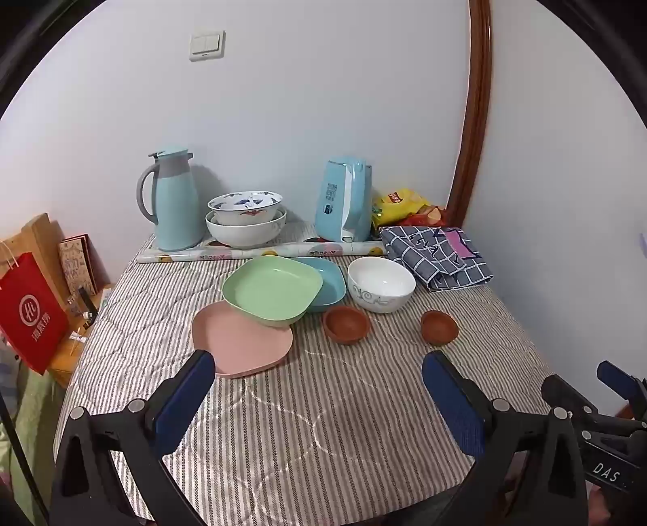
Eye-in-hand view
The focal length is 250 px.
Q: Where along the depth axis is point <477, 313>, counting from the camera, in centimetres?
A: Around 45.2 centimetres.
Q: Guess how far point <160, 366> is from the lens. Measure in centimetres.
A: Around 29.5 centimetres.
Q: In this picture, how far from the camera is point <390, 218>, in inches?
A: Around 25.1 inches.
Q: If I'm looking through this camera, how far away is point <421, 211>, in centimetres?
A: Around 62.6 centimetres.
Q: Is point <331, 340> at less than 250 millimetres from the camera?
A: Nope.
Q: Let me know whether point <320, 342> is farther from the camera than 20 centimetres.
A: Yep.
